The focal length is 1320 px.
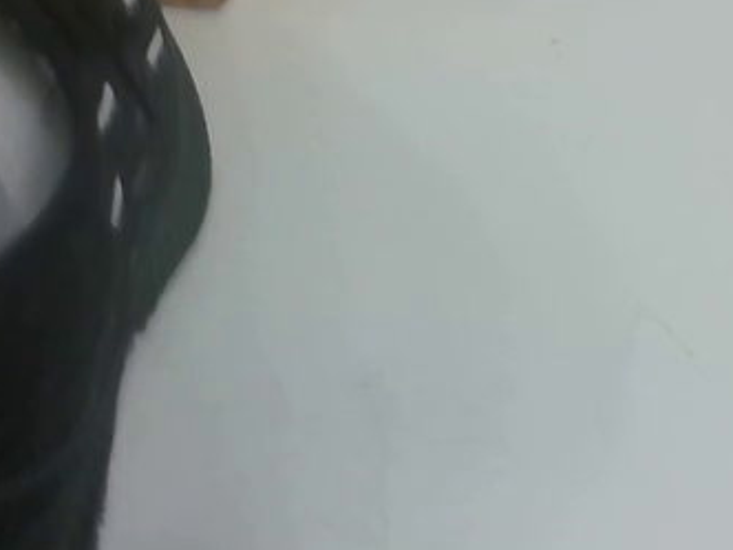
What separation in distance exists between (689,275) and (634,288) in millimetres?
17

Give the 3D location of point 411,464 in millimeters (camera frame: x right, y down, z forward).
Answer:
(10, 40, 279)

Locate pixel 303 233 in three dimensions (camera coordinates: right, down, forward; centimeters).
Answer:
(-1.6, -1.0, 32.8)

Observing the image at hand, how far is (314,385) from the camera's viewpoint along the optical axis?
292 mm

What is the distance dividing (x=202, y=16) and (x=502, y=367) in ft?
0.50

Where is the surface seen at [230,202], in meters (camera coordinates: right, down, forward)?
(-0.034, -0.018, 0.333)

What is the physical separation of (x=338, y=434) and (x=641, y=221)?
11.4cm

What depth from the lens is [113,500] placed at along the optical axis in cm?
26.3

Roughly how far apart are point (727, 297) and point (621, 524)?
0.08 m

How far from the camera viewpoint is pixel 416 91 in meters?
0.38

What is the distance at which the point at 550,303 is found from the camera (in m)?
0.32

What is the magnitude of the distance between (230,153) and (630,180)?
0.358ft

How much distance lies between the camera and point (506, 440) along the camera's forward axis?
0.943 ft

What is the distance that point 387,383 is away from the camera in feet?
0.97

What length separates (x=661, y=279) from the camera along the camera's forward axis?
13.15 inches

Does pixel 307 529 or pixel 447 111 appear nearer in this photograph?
pixel 307 529

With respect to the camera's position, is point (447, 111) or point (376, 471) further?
point (447, 111)

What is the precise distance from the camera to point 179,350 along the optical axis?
294 millimetres

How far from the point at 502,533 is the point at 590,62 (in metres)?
0.18

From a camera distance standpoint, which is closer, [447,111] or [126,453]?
[126,453]

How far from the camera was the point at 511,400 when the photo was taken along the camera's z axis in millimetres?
296
